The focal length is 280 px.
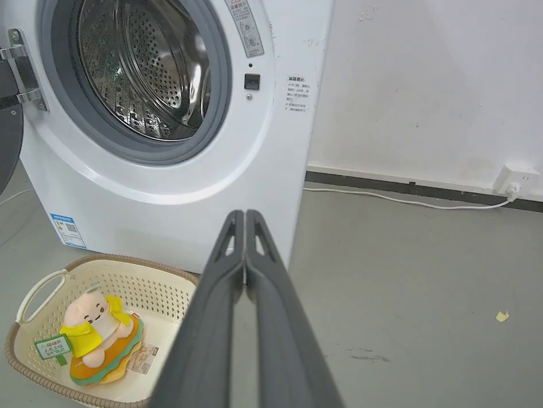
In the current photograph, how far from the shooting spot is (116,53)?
0.591 meters

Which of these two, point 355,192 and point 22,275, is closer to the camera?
point 22,275

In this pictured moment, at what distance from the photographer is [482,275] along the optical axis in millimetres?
789

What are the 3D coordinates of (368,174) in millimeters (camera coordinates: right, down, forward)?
(338, -104, 1033)

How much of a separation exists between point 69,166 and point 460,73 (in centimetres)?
102.6

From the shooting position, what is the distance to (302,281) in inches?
28.67

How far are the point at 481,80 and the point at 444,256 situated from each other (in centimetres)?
50.1

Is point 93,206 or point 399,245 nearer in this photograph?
point 93,206

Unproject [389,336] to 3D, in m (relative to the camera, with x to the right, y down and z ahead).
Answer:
(0.252, 0.285, 0.632)

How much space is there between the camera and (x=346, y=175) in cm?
104.9

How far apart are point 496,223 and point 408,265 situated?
40.7 cm

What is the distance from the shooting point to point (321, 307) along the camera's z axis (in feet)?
2.214

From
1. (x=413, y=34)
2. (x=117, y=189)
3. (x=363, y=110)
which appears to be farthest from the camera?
(x=363, y=110)

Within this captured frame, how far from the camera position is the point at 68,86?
0.466m

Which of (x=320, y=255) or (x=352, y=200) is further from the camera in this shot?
(x=352, y=200)

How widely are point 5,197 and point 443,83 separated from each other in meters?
1.487

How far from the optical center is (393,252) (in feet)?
2.747

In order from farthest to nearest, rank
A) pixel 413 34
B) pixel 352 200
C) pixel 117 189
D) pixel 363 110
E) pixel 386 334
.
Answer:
1. pixel 352 200
2. pixel 363 110
3. pixel 413 34
4. pixel 386 334
5. pixel 117 189

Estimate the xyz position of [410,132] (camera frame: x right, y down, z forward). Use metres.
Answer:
(0.436, -0.228, 0.939)

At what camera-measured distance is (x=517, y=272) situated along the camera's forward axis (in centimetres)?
80.6

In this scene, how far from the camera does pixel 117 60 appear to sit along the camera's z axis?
0.599 meters

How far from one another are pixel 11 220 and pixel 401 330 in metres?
1.168

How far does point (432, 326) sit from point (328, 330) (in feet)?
0.769
